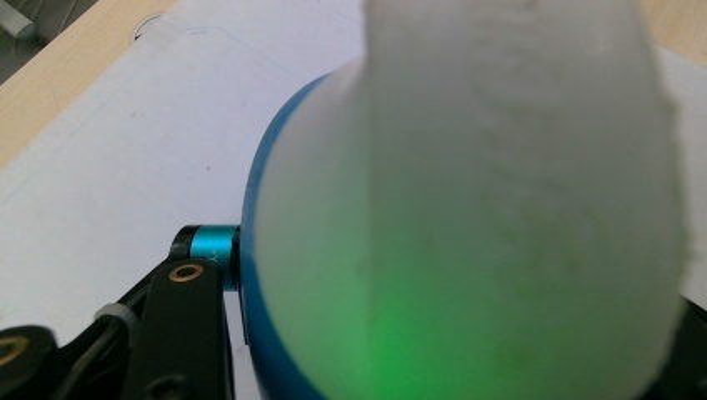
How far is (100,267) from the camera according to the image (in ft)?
0.839

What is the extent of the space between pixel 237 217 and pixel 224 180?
0.031 metres

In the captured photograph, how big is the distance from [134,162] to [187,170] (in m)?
0.044

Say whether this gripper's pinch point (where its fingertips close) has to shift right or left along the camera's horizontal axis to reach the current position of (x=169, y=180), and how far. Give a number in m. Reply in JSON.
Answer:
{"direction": "left", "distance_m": 0.149}

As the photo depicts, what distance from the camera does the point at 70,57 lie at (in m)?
0.319

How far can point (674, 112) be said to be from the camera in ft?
0.879

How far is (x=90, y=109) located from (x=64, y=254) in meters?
0.118

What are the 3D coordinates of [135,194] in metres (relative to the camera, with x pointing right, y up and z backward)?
(-0.163, 0.004, -0.270)

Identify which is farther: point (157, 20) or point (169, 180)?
point (157, 20)

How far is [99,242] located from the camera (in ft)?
0.857

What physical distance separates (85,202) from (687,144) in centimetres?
44.7

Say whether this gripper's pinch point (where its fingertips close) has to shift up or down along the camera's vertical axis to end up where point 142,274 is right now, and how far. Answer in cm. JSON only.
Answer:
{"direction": "down", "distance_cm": 4.6}

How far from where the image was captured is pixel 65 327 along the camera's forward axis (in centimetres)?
24.5

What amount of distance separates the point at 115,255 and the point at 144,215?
3.4cm

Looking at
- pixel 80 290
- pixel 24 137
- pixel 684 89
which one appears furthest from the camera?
pixel 24 137

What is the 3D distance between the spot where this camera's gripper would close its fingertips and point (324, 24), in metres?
0.250

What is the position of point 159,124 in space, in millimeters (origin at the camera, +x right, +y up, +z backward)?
(-154, 60, -286)

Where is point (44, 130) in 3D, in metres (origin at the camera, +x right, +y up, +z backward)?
(-0.249, 0.055, -0.289)

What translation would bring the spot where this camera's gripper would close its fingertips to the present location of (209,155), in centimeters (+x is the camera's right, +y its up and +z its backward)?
(-12.0, 4.0, -16.4)

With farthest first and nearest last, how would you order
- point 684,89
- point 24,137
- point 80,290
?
1. point 24,137
2. point 684,89
3. point 80,290

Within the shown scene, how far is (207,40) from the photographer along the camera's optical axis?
1.007 ft

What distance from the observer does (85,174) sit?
0.277 m

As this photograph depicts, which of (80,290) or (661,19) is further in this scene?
(661,19)

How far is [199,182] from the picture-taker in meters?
0.271

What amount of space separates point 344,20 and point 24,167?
0.926ft

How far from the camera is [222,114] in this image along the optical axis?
0.939 feet
